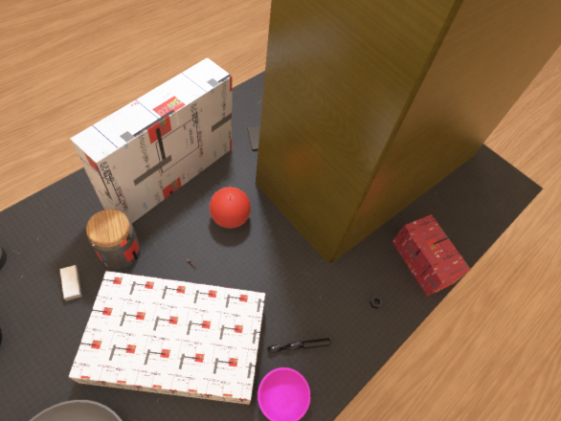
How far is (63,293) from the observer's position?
0.708 meters

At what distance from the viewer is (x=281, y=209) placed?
841 millimetres

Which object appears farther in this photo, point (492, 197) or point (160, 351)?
point (492, 197)

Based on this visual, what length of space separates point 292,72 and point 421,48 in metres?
0.219

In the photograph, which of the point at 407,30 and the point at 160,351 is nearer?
the point at 407,30

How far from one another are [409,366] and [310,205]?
102.6 centimetres

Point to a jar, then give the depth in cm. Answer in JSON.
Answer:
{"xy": [113, 238], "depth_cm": 67.7}

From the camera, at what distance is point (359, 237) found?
0.798 metres

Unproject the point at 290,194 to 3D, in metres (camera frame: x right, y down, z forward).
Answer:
(0.019, -0.029, 0.777)

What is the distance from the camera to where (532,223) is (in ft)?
6.154

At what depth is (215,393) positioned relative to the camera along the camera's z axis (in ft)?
2.021

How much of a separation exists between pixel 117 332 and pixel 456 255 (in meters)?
0.589

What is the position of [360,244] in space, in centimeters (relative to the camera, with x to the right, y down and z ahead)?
(15.9, 6.7, 83.0)

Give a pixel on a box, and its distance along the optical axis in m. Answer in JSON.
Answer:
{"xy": [171, 339], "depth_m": 0.650}

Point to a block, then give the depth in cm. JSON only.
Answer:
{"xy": [70, 282], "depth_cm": 71.9}

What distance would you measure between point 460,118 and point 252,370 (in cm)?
49.7

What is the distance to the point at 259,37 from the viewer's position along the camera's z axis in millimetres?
2347

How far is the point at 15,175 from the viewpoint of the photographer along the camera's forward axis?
1.734 m

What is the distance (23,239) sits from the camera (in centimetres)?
76.5

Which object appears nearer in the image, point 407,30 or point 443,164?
point 407,30
